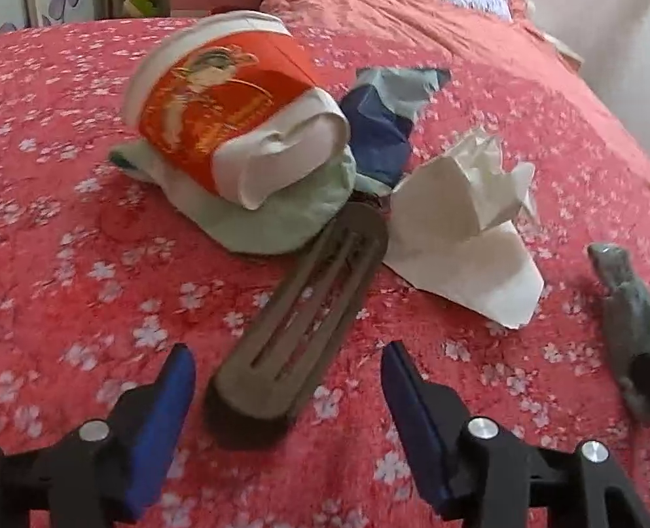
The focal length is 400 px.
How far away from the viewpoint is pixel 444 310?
172 millimetres

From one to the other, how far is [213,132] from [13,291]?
10.7cm

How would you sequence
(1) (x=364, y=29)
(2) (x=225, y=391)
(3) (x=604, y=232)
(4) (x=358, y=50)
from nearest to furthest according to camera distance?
(2) (x=225, y=391) < (3) (x=604, y=232) < (4) (x=358, y=50) < (1) (x=364, y=29)

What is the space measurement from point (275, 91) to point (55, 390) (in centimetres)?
13.6

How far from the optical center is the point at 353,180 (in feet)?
0.56

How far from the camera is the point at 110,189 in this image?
0.567 feet

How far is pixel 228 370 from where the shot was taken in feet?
0.43

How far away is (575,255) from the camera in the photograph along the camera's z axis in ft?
0.72

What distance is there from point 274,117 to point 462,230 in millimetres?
91

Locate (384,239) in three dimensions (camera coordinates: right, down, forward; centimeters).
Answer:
(2.6, -1.1, 17.7)

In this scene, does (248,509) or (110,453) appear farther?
(248,509)

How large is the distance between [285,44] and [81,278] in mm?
130

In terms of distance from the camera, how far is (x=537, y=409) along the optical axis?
0.15 metres

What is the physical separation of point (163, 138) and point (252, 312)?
79mm

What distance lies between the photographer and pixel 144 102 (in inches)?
5.87

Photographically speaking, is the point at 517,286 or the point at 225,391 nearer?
the point at 225,391

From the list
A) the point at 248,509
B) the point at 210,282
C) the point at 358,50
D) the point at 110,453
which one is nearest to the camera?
the point at 110,453

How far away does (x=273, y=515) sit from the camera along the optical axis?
0.11 meters

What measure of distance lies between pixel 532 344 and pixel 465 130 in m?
0.17

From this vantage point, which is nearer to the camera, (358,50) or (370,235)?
(370,235)

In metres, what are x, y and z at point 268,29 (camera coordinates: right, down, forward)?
(-0.024, -0.105, 0.157)

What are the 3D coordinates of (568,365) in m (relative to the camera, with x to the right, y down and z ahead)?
(0.120, 0.049, 0.167)

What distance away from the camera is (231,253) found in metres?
0.17
